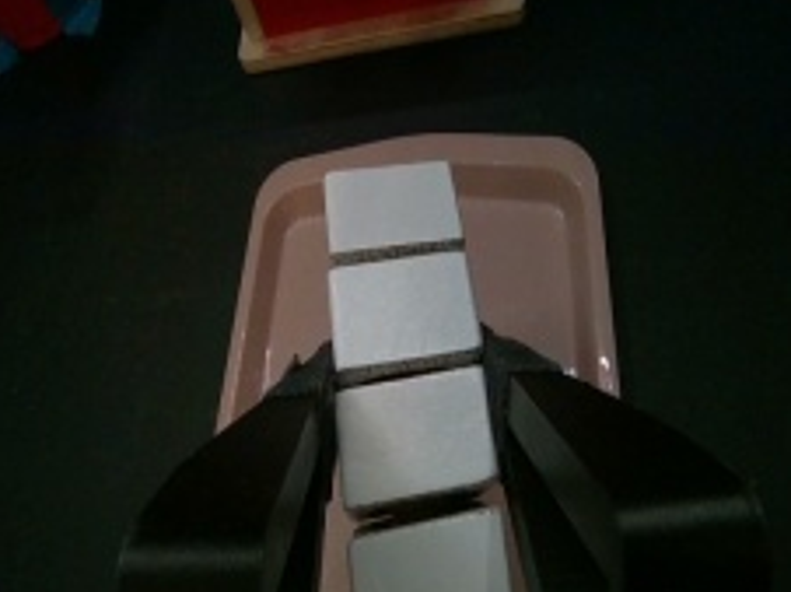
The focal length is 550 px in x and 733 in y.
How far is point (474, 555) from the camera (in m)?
0.116
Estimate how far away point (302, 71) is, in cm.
28.7
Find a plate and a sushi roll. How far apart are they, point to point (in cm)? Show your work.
Plate: pixel (558, 274), depth ≈ 22.0 cm
Sushi roll: pixel (400, 310), depth ≈ 13.2 cm
Difference in the image plane ≈ 6.6 cm
Depth difference = 22.0 - 13.2 = 8.8 cm
Distance = √(difference in the image plane² + depth difference²) = √(6.6² + 8.8²) = 11.0 cm
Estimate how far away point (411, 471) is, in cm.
12.0
